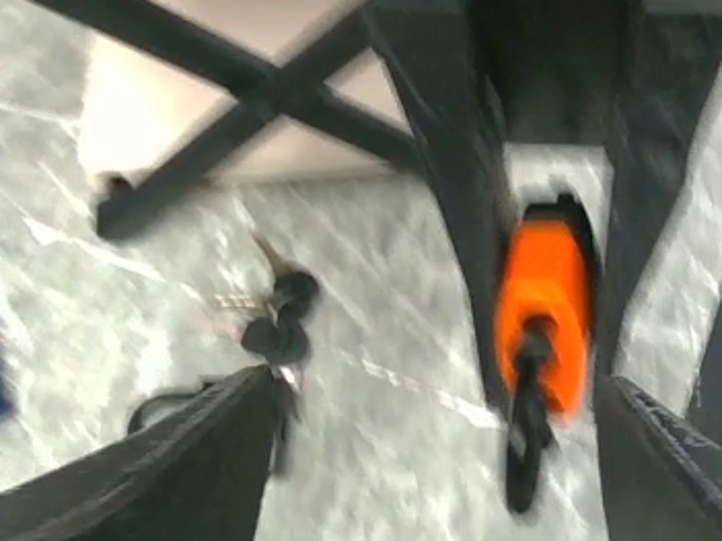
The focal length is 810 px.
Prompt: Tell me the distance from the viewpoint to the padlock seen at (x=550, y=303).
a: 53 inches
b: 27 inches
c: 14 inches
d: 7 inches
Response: d

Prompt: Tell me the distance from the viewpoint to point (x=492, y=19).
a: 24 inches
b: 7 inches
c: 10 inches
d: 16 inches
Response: b

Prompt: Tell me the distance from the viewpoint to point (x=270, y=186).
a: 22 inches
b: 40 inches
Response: a

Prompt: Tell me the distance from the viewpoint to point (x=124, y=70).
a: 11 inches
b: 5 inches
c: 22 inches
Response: c

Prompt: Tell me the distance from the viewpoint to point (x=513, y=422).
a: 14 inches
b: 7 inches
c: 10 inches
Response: b

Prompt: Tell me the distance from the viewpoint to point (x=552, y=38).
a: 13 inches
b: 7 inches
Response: b

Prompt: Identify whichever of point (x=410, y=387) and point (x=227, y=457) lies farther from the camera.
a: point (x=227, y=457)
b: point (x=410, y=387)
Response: b

